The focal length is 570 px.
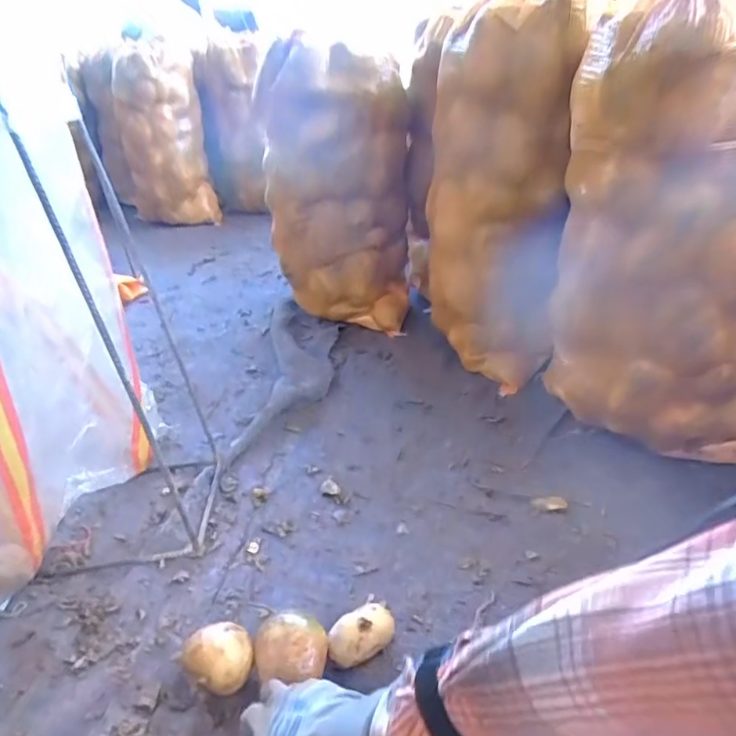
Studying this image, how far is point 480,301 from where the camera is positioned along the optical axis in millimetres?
1082

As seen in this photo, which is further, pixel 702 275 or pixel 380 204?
pixel 380 204

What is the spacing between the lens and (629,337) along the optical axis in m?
0.765

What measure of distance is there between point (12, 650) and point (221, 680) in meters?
0.280

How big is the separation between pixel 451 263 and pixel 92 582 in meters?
0.759

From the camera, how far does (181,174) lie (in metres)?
2.134

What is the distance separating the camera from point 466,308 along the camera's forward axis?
3.593 ft

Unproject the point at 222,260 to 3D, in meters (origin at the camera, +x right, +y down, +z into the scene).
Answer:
(-0.470, -0.348, 1.849)

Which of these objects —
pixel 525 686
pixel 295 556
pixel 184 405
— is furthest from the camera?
pixel 184 405

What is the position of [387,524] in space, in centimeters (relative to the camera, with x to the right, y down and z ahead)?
(2.6, 20.7, 75.7)

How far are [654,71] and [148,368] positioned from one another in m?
1.025

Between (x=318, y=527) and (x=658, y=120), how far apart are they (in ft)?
2.118

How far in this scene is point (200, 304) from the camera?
1515mm

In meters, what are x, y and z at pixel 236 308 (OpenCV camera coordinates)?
(-0.337, -0.152, 1.466)

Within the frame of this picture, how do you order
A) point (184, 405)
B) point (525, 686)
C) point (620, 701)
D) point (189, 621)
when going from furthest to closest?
point (184, 405) → point (189, 621) → point (525, 686) → point (620, 701)

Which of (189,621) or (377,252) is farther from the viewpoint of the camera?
(377,252)

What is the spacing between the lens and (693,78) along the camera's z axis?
641 millimetres

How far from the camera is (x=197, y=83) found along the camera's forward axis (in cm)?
206.0

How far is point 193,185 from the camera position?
2.161 meters

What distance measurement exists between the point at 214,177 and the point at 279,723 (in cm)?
223.0

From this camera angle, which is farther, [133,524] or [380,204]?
[380,204]

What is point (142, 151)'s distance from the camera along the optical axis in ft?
6.921

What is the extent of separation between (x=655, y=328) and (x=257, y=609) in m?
0.607
